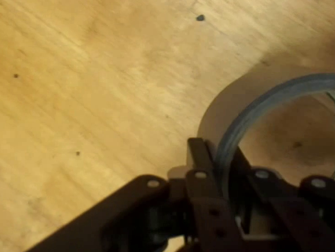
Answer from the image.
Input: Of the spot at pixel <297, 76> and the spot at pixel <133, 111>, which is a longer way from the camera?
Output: The spot at pixel <133, 111>
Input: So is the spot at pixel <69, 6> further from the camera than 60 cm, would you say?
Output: No
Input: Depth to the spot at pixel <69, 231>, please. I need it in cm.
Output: 9.6 cm
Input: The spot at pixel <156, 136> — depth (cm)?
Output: 28.6 cm
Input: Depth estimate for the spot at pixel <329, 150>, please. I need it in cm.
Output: 24.9 cm
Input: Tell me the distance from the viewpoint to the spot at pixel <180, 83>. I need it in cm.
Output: 26.8 cm
